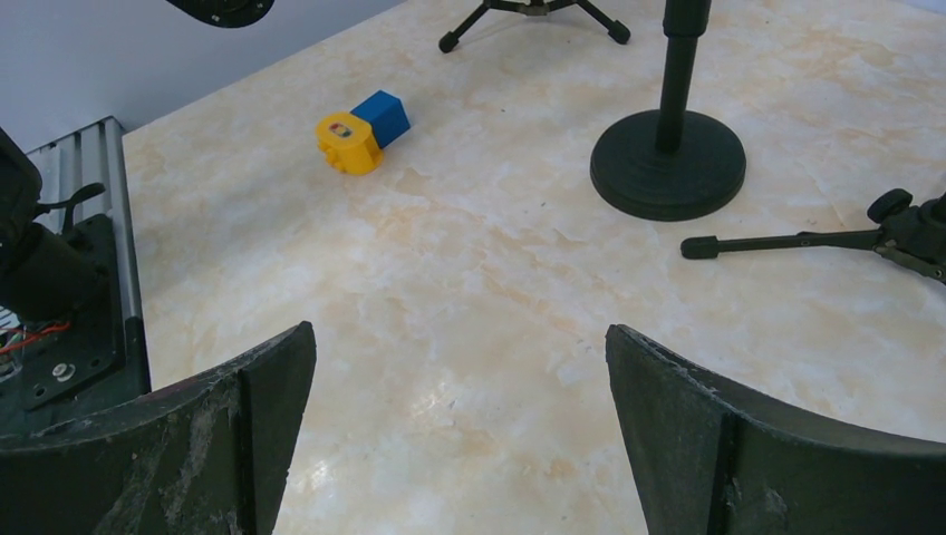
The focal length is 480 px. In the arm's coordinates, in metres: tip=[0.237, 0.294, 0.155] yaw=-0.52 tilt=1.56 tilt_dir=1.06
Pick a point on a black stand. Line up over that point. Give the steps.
Black stand: pixel (668, 156)
Where the gripper would land: (512, 477)
Offset right in the image ≈ 0.129 m
Offset up in the image ≈ 0.206 m
Image right, in the arm's axes = (cos(yaw), sin(yaw)) = (cos(-0.52), sin(-0.52)) = (0.868, -0.497)
Image up, in the arm's axes = (-sin(yaw), cos(yaw)) = (0.497, 0.868)
Move = offset right × image right + offset up × image up = 0.129 × (0.868, -0.497) + 0.206 × (0.497, 0.868) = (0.214, 0.115) m
Target = tip + move = (0.237, 0.294) + (0.214, 0.115) = (0.451, 0.409) m
Length of the move = √(0.214² + 0.115²) = 0.243 m
Lined up to begin with (within 0.02 m)? 0.243 ≥ 0.02, so no
